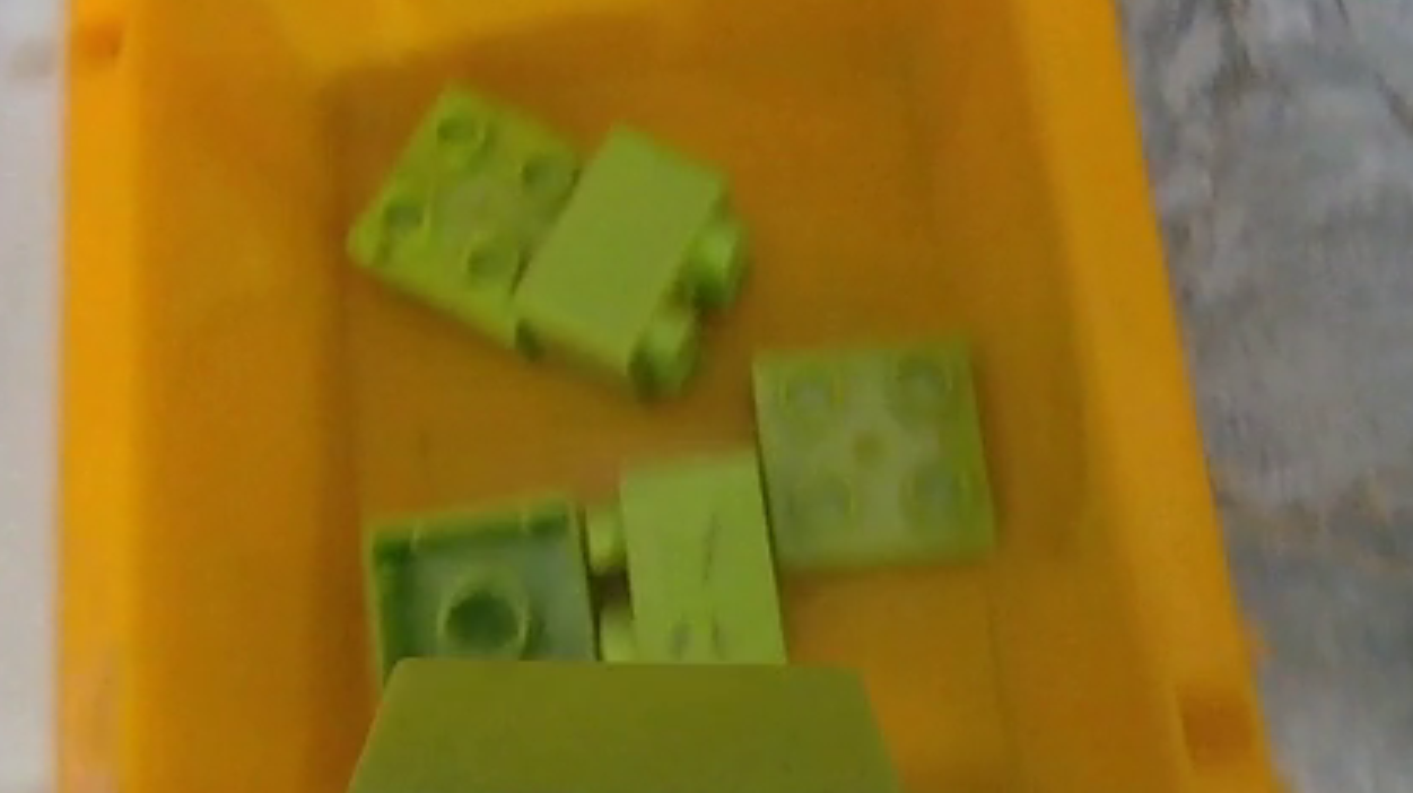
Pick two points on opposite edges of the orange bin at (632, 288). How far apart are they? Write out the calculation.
Physical size ≈ 12.0 cm
Edge pixels: (69, 288), (1167, 288)
Size in pixels = 1167 − 69 = 1098 px
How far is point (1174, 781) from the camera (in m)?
0.13
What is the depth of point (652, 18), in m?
0.21
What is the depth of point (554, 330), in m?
0.19
